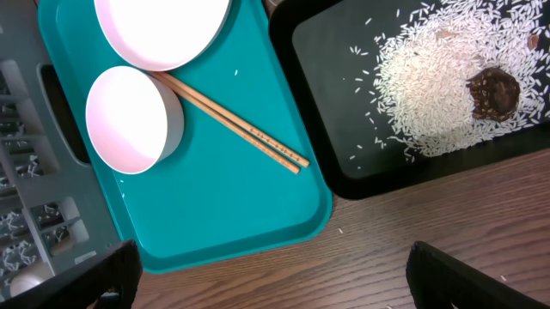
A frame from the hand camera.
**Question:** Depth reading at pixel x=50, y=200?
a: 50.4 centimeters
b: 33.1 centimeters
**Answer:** b

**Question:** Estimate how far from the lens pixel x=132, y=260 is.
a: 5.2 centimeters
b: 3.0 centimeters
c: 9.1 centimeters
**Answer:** c

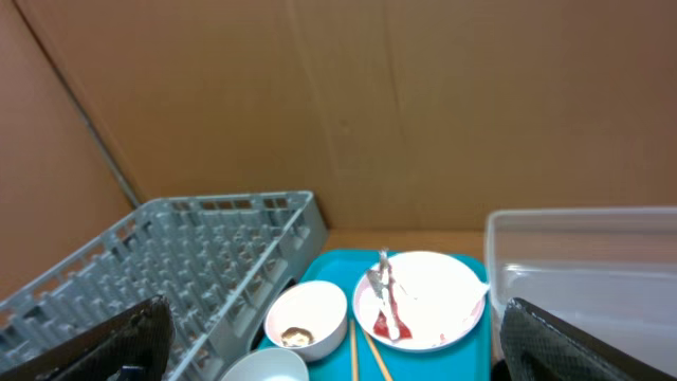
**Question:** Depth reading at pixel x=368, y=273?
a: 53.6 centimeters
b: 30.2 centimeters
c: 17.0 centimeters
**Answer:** a

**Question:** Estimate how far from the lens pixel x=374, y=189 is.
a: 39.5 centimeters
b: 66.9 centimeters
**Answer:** b

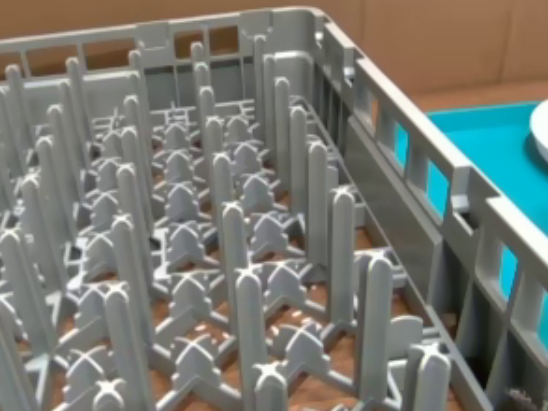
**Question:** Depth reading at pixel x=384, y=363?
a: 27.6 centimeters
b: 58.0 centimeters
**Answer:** a

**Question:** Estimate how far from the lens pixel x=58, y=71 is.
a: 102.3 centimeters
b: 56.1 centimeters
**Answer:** b

